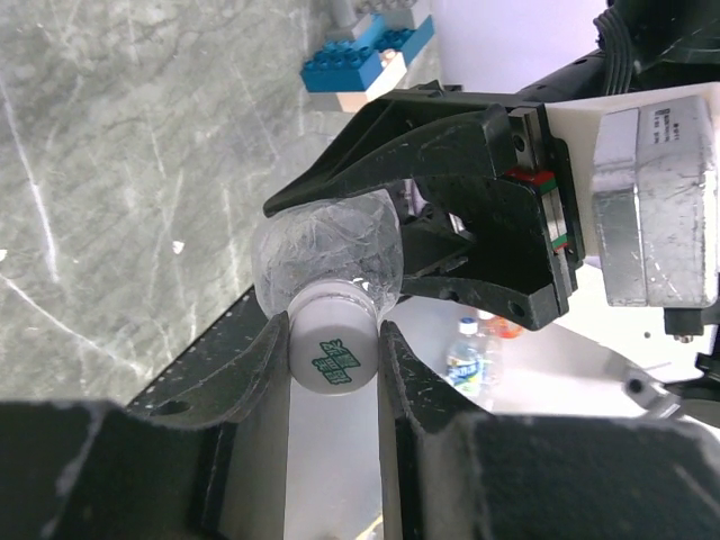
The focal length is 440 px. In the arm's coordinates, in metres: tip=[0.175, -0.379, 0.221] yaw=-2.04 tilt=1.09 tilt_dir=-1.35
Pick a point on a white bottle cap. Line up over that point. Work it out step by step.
White bottle cap: pixel (333, 315)
Going straight down, the gripper lands at: (69, 245)
Error right in the picture ≈ -0.011 m (measured in the arm's xy plane; from this camera angle, the point appears right of the landing spot)
Error up in the picture ≈ 0.009 m (measured in the arm's xy plane; from this camera angle, the point appears below the landing spot)
Picture right, in the arm's axes = (cos(yaw), sin(yaw)) = (cos(-2.04), sin(-2.04)) = (-0.452, -0.892)
Picture up, in the arm's axes = (-sin(yaw), cos(yaw)) = (0.892, -0.452)
Move = error right × picture right + error up × picture up = -0.011 × (-0.452, -0.892) + 0.009 × (0.892, -0.452) = (0.013, 0.006) m
Goal = tip + move = (0.175, -0.379) + (0.013, 0.006) = (0.188, -0.373) m
Length of the move = √(0.013² + 0.006²) = 0.014 m
Lined up before moving (within 0.02 m)? 0.014 < 0.02, so yes
